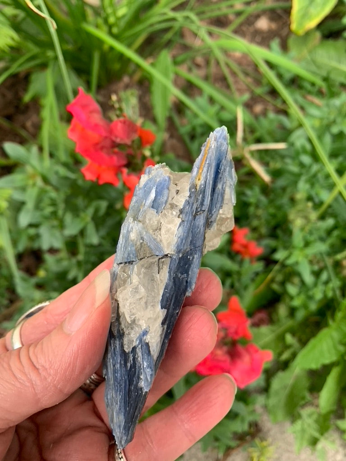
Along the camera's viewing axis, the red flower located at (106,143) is 379 mm out.
